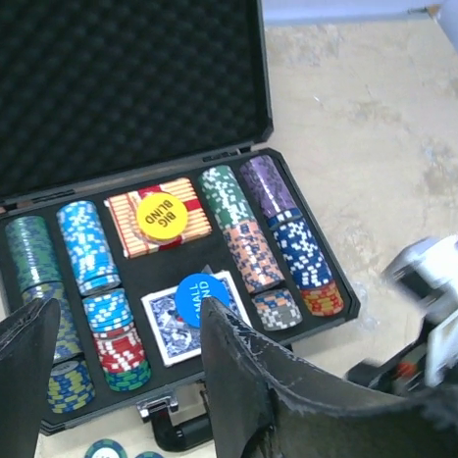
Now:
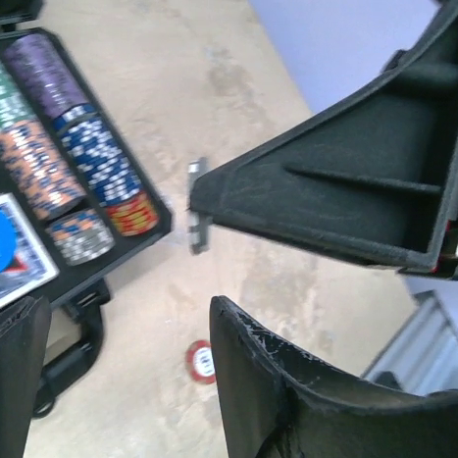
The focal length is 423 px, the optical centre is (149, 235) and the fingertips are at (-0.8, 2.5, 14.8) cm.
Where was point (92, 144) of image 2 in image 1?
[296, 240]
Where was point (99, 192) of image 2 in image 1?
[297, 277]
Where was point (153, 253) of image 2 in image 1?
[339, 334]
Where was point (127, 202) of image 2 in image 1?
[319, 288]
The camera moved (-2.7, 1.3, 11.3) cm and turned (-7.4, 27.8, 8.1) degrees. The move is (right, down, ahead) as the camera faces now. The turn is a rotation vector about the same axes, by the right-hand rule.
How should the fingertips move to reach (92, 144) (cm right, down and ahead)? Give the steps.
Match in image 1: (296, 240)
Lens distortion: small
With the camera's turn undone = (296, 240) rotated by (7.4, -27.8, -8.1) degrees = (81, 180)
Parallax in y = 180 - 144 = 36 px
Pixels from centre = 180 - 235 = -55 px
Depth = (focal length × move down - pixels from centre × move ahead) / parallax = (423 × 1.3 - (-55) × 11.3) / 36 = (549.9 - (-621.5)) / 36 = 1171.4 / 36 = 32.5 cm
Right of the camera = (x - centre x) × depth / focal length = (92 - 149) × 32.5 / 423 = -4.4 cm
Down from the camera = (y - centre y) × depth / focal length = (144 - 235) × 32.5 / 423 = -7.0 cm
From the fingertips = (right, down, depth) - fingertips = (-4.4, -7.0, 32.5) - (-0.8, 2.5, 14.8) = (-3.6, -9.5, 17.7) cm
Between the fingers? no
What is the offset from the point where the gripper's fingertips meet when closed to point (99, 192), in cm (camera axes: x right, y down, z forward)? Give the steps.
Match in image 1: (297, 277)
Lens distortion: small
With the camera's turn undone = (297, 277) rotated by (7.4, -27.8, -8.1) degrees = (86, 215)
Parallax in y = 215 - 192 = 23 px
Pixels from centre = 215 - 235 = -20 px
Depth = (focal length × move down - pixels from centre × move ahead) / parallax = (423 × 1.3 - (-20) × 11.3) / 23 = (549.9 - (-226)) / 23 = 775.9 / 23 = 33.7 cm
Right of the camera = (x - centre x) × depth / focal length = (99 - 149) × 33.7 / 423 = -4.0 cm
Down from the camera = (y - centre y) × depth / focal length = (192 - 235) × 33.7 / 423 = -3.4 cm
From the fingertips = (right, down, depth) - fingertips = (-4.0, -3.4, 33.7) - (-0.8, 2.5, 14.8) = (-3.2, -5.9, 18.9) cm
Between the fingers? no
